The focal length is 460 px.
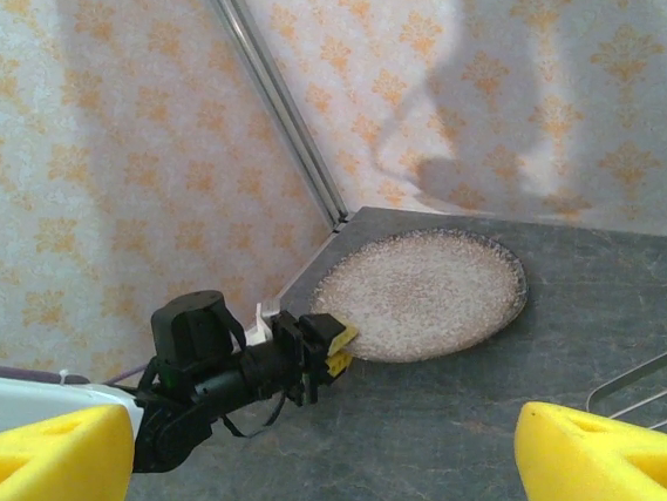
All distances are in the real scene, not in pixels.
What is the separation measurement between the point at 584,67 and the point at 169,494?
2.199ft

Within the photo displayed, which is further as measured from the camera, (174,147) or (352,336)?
(174,147)

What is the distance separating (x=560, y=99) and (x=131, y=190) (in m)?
0.554

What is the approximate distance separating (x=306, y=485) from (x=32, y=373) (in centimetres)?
29.2

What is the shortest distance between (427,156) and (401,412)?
37.0 centimetres

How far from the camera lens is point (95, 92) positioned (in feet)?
1.911

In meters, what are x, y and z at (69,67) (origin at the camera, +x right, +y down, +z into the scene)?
(-0.328, -0.228, 0.558)

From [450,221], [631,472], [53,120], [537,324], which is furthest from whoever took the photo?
[450,221]

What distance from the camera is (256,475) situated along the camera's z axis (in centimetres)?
51.9

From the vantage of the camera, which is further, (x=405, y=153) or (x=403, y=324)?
(x=405, y=153)

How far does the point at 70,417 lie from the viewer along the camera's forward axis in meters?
0.083

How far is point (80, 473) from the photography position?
0.074 metres

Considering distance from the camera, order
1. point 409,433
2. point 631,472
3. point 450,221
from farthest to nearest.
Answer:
point 450,221, point 409,433, point 631,472

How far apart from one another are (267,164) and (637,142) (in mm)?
531

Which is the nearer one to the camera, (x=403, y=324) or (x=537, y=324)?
(x=537, y=324)

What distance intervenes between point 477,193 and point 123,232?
510 millimetres

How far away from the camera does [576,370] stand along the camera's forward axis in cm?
46.2

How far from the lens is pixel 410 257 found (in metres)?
0.660

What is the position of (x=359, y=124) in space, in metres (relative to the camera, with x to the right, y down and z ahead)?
(0.040, -0.198, 0.726)

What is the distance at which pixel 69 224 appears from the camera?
583 mm

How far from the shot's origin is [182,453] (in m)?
0.395

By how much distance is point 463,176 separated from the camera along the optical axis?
26.32 inches

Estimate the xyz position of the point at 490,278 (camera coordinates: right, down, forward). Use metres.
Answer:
(0.193, 0.035, 0.568)
